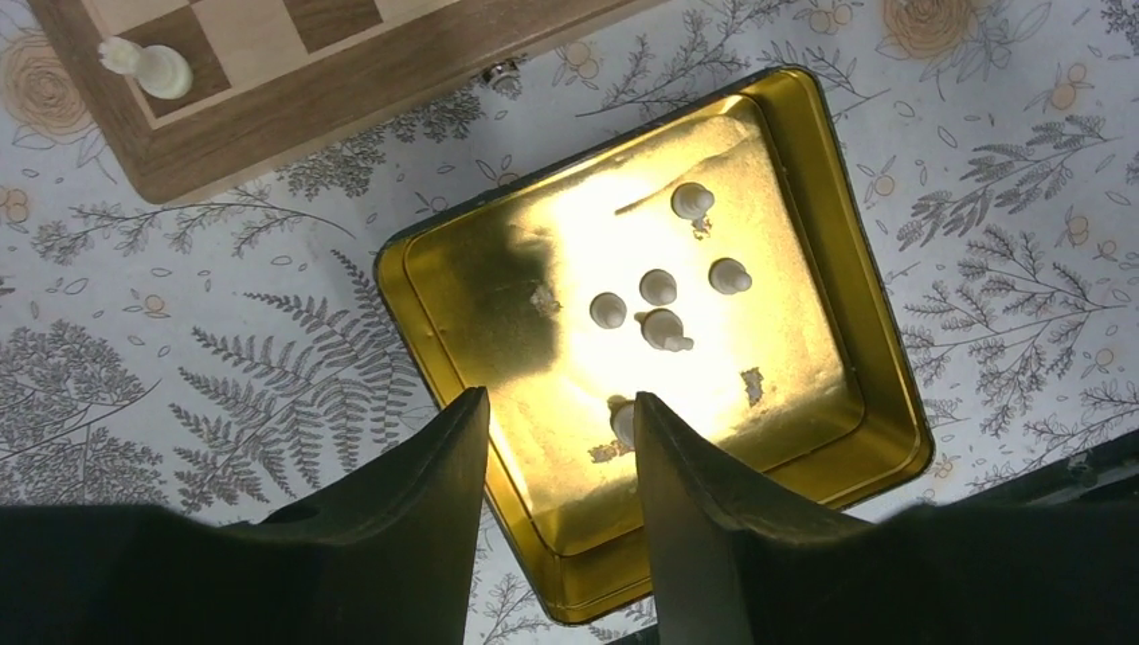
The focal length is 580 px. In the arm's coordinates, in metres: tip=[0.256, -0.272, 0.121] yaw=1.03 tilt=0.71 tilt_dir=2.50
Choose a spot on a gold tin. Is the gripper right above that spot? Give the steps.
Gold tin: pixel (793, 389)
Spot straight below the gripper: (545, 327)
Error right in the image ≈ 0.118 m
Error up in the image ≈ -0.031 m
Image right, in the arm's axes = (cos(yaw), sin(yaw)) = (cos(1.03), sin(1.03)) = (0.515, 0.857)
Image up, in the arm's axes = (-sin(yaw), cos(yaw)) = (-0.857, 0.515)
Move = error right * image right + error up * image up = 0.118 * (0.515, 0.857) + (-0.031) * (-0.857, 0.515) = (0.087, 0.085) m
Goal = tip + move = (0.256, -0.272) + (0.087, 0.085) = (0.343, -0.187) m
Length of the move = sqrt(0.087^2 + 0.085^2) = 0.122 m
Lined up (within 0.02 m)? 0.122 >= 0.02, so no
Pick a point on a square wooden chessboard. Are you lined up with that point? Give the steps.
Square wooden chessboard: pixel (310, 67)
Spot straight below the gripper: (545, 327)
Error right in the image ≈ -0.088 m
Error up in the image ≈ 0.102 m
Image right, in the arm's axes = (cos(yaw), sin(yaw)) = (cos(1.03), sin(1.03)) = (0.515, 0.857)
Image up, in the arm's axes = (-sin(yaw), cos(yaw)) = (-0.857, 0.515)
Move = error right * image right + error up * image up = -0.088 * (0.515, 0.857) + 0.102 * (-0.857, 0.515) = (-0.133, -0.023) m
Goal = tip + move = (0.256, -0.272) + (-0.133, -0.023) = (0.123, -0.295) m
Length of the move = sqrt((-0.133)^2 + (-0.023)^2) = 0.135 m
Lined up (within 0.02 m)? 0.135 >= 0.02, so no
